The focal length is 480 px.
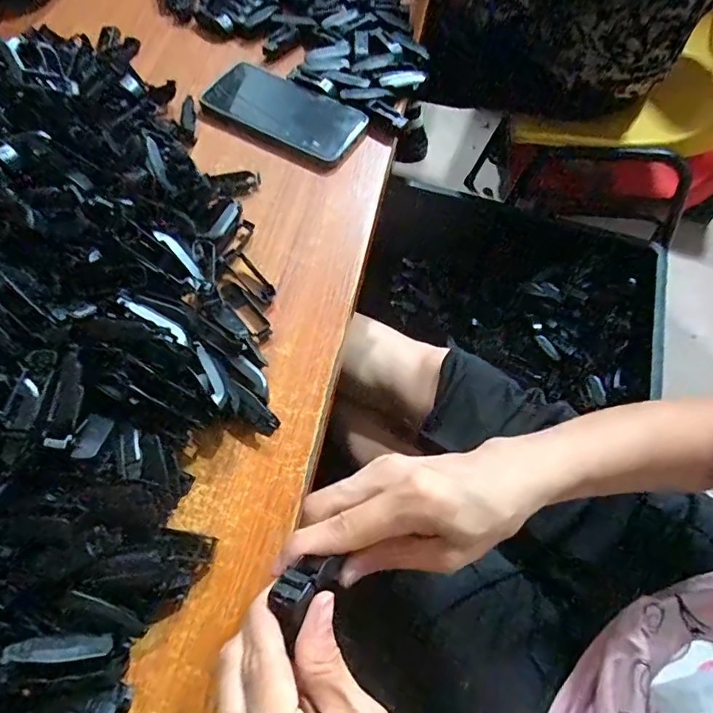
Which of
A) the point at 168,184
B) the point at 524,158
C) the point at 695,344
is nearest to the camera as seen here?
the point at 168,184

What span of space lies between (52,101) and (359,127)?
10.54 inches

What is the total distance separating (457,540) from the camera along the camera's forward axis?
0.229 metres

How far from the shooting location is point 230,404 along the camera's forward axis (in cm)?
32.7

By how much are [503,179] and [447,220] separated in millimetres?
431

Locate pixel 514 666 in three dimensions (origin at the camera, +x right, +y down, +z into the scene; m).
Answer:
(0.141, 0.277, 0.429)

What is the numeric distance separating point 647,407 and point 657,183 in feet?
2.017

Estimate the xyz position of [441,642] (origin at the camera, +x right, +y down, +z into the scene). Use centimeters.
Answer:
(7.9, 26.6, 44.7)

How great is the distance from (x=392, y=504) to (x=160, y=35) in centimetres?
59.6

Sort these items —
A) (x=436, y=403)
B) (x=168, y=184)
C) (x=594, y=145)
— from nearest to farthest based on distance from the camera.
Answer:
(x=168, y=184)
(x=436, y=403)
(x=594, y=145)

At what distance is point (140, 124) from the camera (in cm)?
44.2

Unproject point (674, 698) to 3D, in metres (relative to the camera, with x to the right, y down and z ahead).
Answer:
(0.184, 0.198, 0.278)

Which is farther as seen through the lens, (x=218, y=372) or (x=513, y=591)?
(x=513, y=591)

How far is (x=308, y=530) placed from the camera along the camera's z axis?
228 mm

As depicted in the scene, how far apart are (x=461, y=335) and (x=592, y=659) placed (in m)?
0.542

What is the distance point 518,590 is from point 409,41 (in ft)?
1.859

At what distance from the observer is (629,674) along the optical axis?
1.061 feet

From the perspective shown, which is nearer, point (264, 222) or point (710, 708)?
point (710, 708)

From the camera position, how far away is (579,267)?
0.826m

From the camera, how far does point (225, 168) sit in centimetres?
46.4

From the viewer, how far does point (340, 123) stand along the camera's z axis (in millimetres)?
473

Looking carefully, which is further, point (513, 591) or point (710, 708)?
point (513, 591)

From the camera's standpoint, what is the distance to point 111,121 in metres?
0.434
